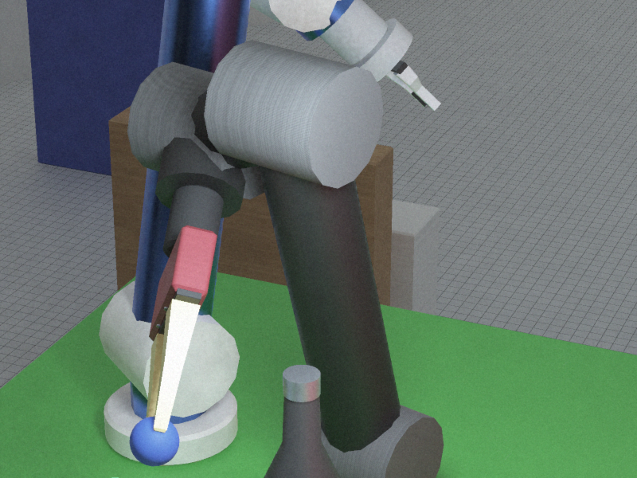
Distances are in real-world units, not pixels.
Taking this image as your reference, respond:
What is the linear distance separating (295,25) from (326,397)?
1.351 ft

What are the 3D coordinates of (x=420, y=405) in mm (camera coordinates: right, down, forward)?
(113, 184, 1901)

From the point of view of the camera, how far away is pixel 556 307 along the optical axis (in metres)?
3.43

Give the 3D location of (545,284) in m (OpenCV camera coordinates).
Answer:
(0.468, 0.093, 3.523)

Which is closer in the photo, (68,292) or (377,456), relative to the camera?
(377,456)

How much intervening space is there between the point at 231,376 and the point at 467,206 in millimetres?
2147

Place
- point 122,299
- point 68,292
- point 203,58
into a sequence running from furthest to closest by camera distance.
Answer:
point 68,292
point 122,299
point 203,58

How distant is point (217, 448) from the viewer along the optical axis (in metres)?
1.80

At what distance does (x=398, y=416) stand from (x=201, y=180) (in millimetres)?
310

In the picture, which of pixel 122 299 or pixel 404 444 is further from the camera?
pixel 122 299

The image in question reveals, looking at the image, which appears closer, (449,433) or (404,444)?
(404,444)

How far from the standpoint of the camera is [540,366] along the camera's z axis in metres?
1.98

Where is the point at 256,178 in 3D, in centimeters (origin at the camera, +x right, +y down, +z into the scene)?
(-5.4, -5.3, 150.4)

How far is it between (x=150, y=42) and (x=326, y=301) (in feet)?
8.01

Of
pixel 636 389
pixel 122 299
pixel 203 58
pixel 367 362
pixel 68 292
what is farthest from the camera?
pixel 68 292

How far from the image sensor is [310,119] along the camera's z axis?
1334 millimetres

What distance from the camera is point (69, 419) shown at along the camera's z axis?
187.2 cm

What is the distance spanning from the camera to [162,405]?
135.5cm

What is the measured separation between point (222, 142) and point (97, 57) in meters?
2.57

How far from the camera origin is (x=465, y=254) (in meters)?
3.65

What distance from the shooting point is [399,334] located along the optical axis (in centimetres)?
205.2

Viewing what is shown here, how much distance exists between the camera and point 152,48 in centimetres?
384.3

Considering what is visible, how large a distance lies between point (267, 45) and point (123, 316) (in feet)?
1.57
